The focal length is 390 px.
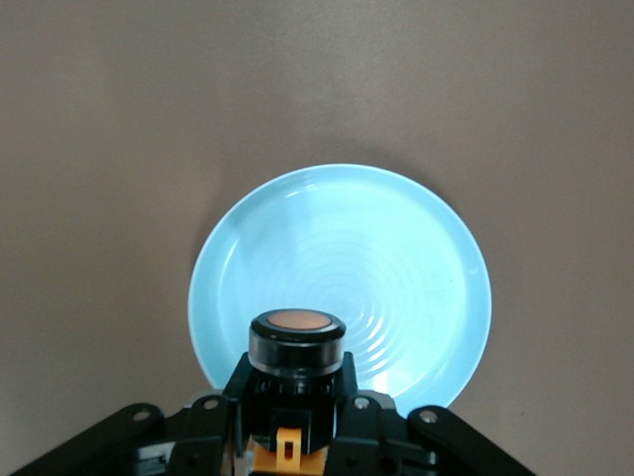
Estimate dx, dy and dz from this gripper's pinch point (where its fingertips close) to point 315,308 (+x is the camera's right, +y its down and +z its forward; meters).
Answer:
(0.007, -0.019, 0.083)

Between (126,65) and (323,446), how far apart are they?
228mm

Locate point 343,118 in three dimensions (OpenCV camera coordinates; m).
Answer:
(0.014, -0.074, 0.231)

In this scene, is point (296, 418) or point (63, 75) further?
point (63, 75)

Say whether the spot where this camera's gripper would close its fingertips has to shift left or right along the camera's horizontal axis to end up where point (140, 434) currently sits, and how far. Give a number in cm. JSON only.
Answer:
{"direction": "left", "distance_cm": 3.8}

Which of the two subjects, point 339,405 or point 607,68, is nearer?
point 339,405

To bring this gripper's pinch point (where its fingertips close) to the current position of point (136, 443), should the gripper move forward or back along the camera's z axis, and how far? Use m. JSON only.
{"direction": "back", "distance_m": 0.063}

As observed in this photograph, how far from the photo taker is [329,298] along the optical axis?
24.6 centimetres

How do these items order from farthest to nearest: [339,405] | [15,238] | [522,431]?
1. [522,431]
2. [15,238]
3. [339,405]

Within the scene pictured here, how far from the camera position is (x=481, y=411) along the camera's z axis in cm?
27.0

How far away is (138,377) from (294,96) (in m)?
0.214

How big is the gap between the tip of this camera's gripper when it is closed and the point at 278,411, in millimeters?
32

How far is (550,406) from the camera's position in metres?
0.269

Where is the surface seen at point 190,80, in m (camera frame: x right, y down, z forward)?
(-0.077, -0.095, 0.226)

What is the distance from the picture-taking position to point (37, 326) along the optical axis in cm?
25.6

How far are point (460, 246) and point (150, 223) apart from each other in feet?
0.634

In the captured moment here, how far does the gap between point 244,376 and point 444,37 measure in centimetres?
21.2

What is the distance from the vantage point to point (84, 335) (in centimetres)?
25.7

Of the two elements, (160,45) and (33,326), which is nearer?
(160,45)

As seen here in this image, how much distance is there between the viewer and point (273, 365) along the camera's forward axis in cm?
13.6

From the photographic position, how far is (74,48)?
0.222m

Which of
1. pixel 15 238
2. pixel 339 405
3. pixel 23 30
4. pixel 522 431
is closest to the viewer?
pixel 339 405

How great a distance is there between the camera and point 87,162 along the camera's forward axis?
235 mm

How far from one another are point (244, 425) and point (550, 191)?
22.4 centimetres

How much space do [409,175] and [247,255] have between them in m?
0.113

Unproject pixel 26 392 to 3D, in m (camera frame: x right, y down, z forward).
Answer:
(-0.205, 0.105, 0.266)

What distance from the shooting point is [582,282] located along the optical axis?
0.251m
